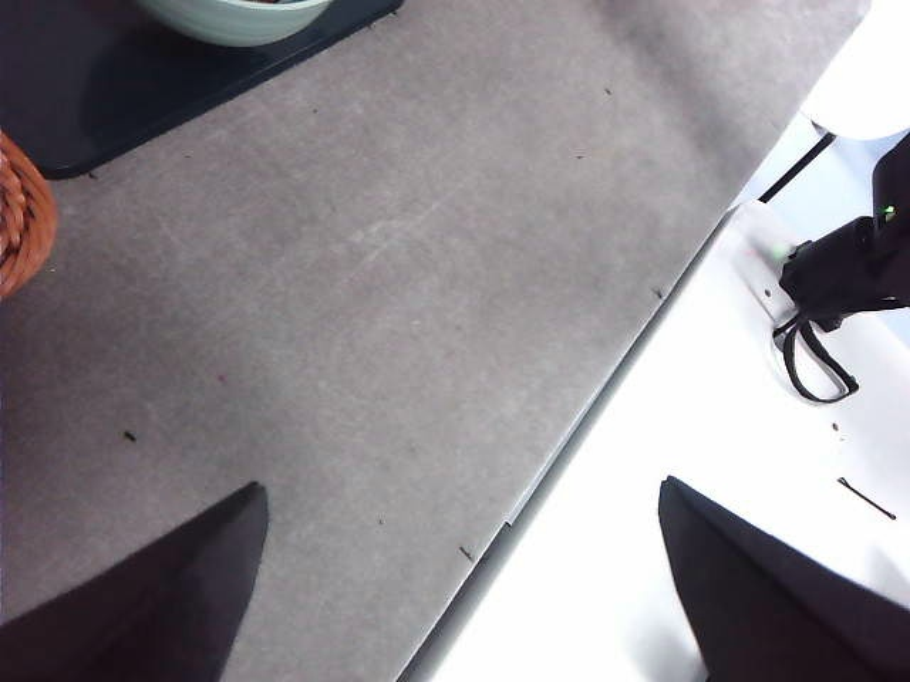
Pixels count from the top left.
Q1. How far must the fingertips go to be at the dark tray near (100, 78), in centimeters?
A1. That's about 29.8 centimeters.

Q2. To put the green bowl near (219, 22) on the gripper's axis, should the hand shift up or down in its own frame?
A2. Go up.

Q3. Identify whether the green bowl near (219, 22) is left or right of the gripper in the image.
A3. That's left.

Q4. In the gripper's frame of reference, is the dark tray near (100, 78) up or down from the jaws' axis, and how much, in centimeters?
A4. It's 8.1 centimeters up.

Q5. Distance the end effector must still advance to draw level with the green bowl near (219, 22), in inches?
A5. Estimated 8.4 inches.

